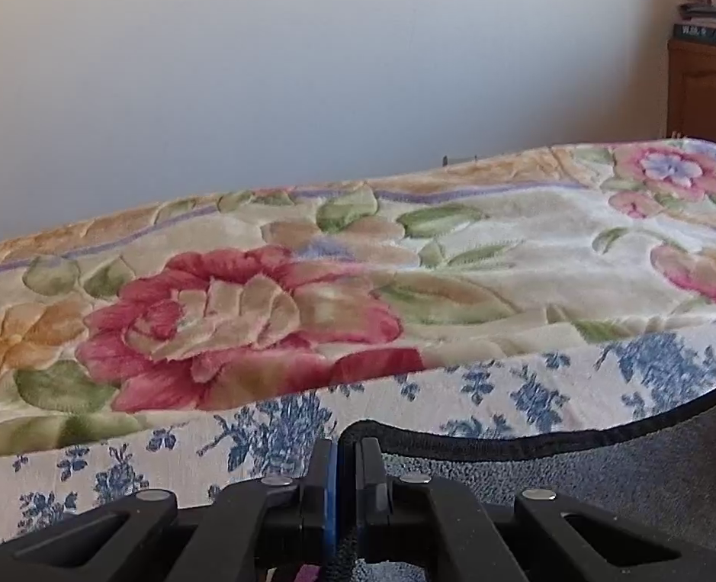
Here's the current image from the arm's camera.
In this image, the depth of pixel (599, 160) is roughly 73.7 centimeters.
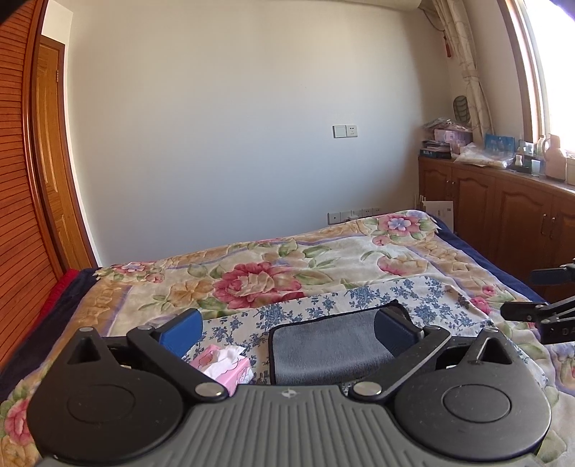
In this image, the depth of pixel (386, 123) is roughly 165.3 centimeters.
